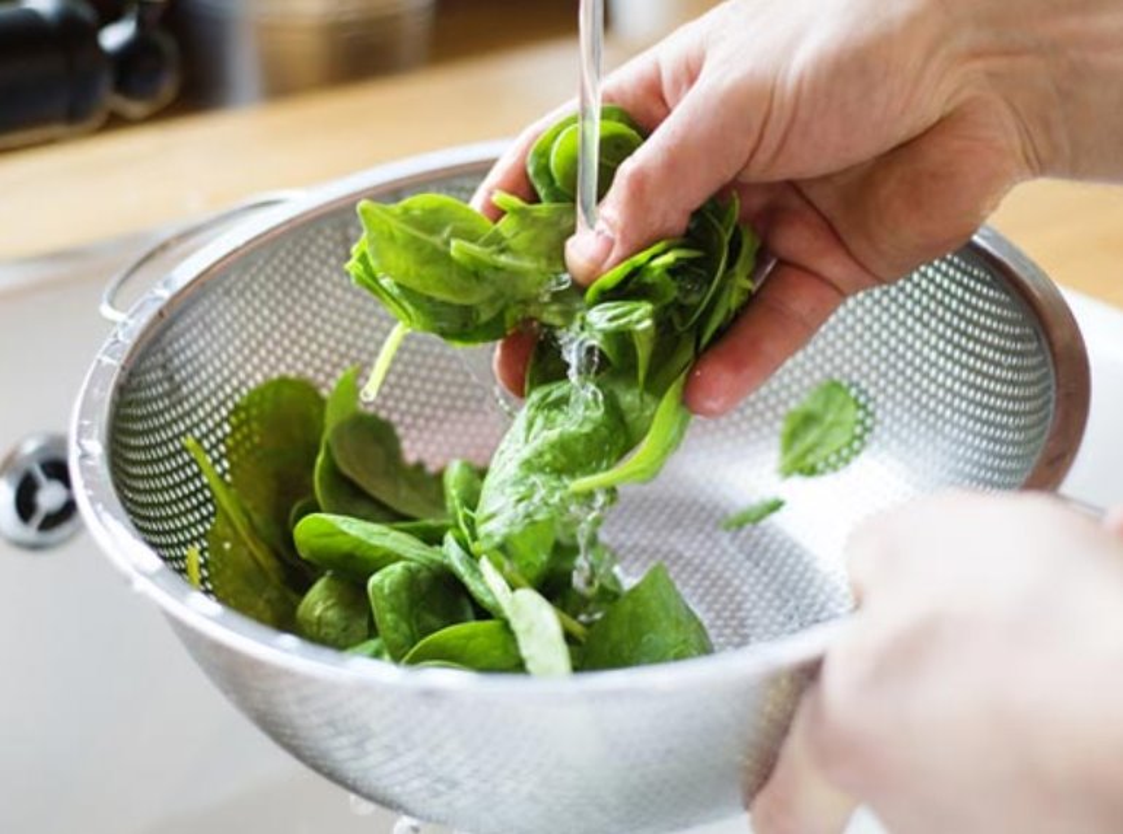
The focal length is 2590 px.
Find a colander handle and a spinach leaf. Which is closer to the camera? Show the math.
Colander handle: pixel (183, 242), depth ≈ 80.8 cm
Spinach leaf: pixel (546, 474), depth ≈ 66.3 cm
Comparison: 66.3 < 80.8
Closer: spinach leaf
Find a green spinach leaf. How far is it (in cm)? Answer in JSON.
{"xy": [274, 454], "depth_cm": 74.8}
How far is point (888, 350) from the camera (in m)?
0.785
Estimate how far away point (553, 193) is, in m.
0.697
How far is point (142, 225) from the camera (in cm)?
85.2
